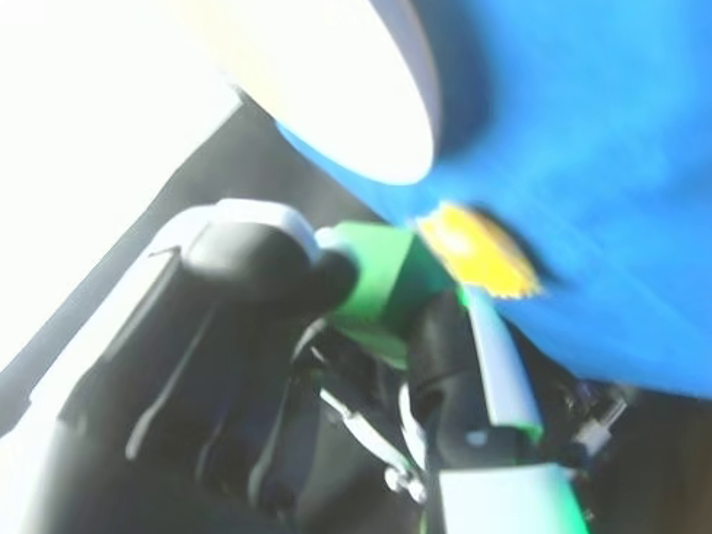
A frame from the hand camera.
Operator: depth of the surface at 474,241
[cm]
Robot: Approximately 30.3cm
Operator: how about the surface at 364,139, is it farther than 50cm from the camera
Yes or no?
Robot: No
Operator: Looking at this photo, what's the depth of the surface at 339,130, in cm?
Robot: Approximately 30.7cm
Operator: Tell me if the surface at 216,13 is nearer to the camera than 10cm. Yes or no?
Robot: No
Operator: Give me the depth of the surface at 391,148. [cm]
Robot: Approximately 27.0cm
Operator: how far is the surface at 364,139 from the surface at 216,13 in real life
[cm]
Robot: Approximately 10.1cm
